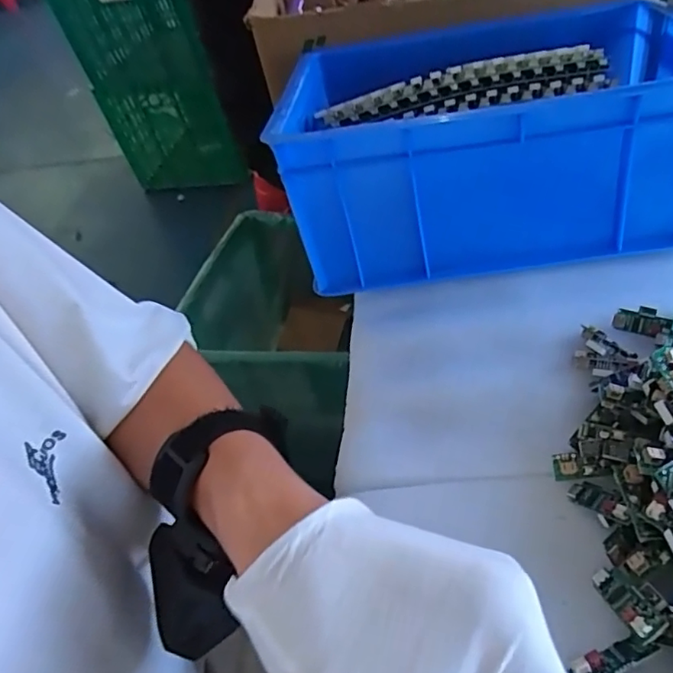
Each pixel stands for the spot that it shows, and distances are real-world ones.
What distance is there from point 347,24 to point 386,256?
279mm

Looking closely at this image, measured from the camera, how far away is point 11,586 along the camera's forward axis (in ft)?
0.692

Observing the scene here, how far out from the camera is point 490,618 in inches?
5.82

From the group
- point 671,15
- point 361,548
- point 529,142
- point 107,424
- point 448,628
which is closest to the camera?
point 448,628

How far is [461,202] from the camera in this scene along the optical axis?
39.2cm

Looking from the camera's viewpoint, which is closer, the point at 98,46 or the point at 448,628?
the point at 448,628

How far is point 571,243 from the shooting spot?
40.8 cm

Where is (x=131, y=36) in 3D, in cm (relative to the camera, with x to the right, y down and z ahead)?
(-67.8, -104.0, 212.7)

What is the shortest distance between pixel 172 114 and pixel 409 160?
7.142 ft

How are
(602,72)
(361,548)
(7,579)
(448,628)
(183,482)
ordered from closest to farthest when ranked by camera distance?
(448,628), (361,548), (7,579), (183,482), (602,72)

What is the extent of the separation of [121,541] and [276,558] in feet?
0.470

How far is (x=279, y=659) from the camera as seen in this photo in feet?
0.533

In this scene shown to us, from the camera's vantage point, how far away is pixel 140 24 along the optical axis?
2.090 metres

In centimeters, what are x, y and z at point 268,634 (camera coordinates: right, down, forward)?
(-1.8, 8.9, 16.7)

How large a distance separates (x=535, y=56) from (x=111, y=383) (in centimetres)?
36.4

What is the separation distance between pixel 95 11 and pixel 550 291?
2.216 m

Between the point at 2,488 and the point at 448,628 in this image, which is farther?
the point at 2,488

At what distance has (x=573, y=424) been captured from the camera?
0.300 meters

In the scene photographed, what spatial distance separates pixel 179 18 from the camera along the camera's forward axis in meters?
2.013

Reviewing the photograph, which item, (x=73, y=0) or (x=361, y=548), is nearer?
(x=361, y=548)

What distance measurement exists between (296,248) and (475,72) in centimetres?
92.8

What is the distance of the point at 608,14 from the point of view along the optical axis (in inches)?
20.00

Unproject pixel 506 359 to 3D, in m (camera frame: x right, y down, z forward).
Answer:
(0.118, 0.016, 0.361)
